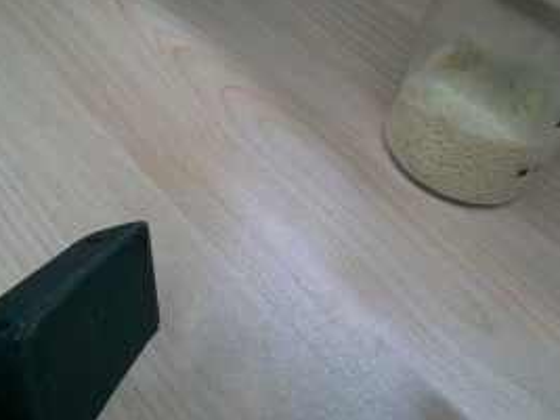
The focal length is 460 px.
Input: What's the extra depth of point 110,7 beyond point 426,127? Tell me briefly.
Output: The depth of point 110,7 exceeds that of point 426,127 by 5.7 cm.
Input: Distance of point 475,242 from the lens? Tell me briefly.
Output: The distance from the camera to point 475,242 is 14.3 cm.
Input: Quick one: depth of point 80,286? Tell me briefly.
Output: Point 80,286 is at a depth of 6.9 cm.
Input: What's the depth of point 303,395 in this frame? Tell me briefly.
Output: Along the camera's viewing axis, point 303,395 is 10.8 cm out.
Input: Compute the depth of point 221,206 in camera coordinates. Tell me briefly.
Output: Along the camera's viewing axis, point 221,206 is 14.0 cm out.
